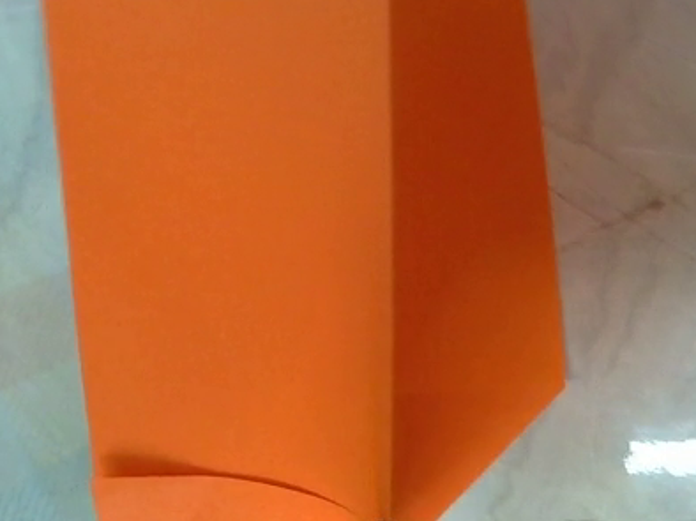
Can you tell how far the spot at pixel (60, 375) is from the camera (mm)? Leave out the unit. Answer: 327
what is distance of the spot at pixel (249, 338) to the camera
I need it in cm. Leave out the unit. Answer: 18.2
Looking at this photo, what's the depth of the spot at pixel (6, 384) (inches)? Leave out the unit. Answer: 15.3
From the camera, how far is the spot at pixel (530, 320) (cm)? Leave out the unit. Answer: 13.4
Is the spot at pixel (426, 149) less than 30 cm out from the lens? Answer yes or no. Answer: yes
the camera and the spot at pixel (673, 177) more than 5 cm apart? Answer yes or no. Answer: yes
